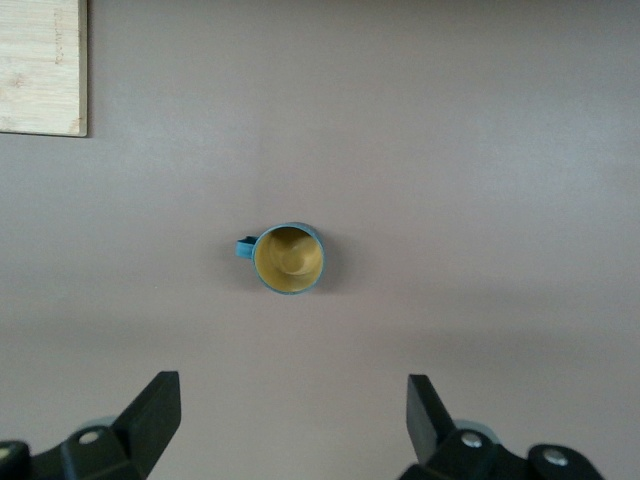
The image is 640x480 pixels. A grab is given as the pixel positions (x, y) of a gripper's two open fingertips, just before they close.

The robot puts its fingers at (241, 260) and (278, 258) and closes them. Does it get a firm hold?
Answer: Yes

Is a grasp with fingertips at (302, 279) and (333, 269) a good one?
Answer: No

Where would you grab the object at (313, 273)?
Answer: [[262, 231], [275, 295]]

